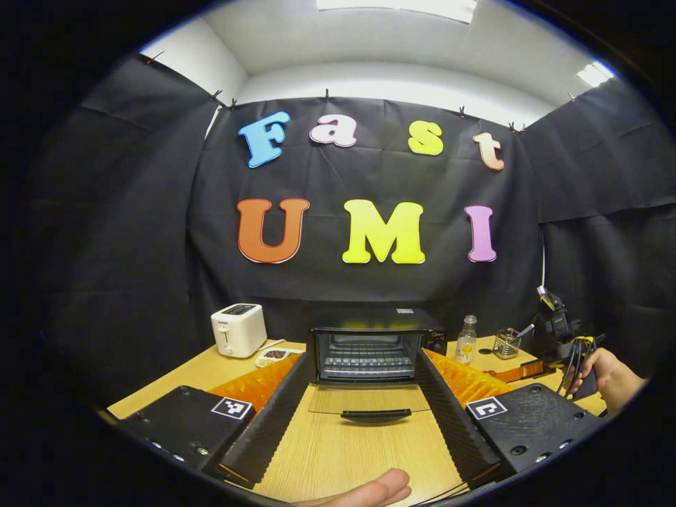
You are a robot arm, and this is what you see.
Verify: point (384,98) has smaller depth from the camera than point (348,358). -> Nope.
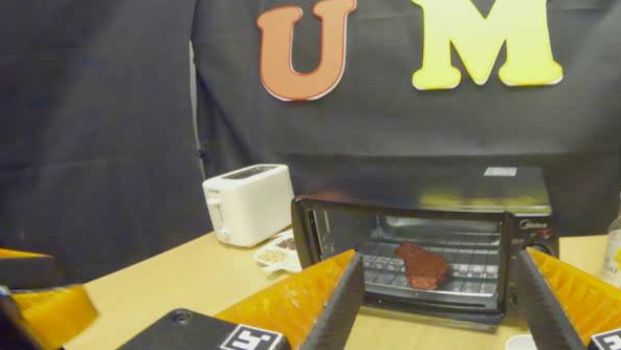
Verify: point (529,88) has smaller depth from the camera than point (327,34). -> Yep.
